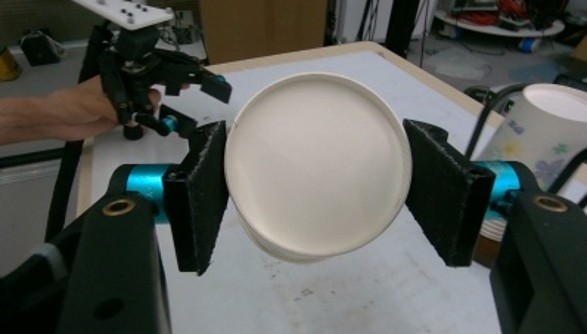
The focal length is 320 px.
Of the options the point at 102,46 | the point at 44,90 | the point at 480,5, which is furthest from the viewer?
the point at 480,5

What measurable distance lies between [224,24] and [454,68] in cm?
159.7

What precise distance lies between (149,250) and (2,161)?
1496 millimetres

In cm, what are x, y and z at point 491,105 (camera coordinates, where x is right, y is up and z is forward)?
(15.5, 4.8, 25.1)

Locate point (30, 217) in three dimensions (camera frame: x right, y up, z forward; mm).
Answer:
(-835, -161, 998)

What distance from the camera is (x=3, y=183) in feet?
3.62

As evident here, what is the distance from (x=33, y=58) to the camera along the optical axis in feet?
5.83

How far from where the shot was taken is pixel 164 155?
0.38m

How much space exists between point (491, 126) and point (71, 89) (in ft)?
1.79

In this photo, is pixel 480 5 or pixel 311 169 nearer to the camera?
pixel 311 169

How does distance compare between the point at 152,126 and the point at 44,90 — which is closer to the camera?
the point at 152,126

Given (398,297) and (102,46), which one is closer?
(398,297)

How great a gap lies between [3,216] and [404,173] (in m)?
1.32

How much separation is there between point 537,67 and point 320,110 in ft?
9.49

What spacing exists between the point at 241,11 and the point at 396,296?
6.134 ft

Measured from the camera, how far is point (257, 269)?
10.74 inches

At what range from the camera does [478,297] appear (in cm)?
25.7

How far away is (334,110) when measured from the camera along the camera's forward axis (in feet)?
0.34

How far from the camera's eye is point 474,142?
26.8 centimetres

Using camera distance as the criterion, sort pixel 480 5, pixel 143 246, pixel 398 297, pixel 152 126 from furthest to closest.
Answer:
pixel 480 5
pixel 152 126
pixel 398 297
pixel 143 246

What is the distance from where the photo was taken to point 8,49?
1.68m

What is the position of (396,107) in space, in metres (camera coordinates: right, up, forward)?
(0.153, 0.089, 0.479)

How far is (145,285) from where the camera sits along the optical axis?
0.05m
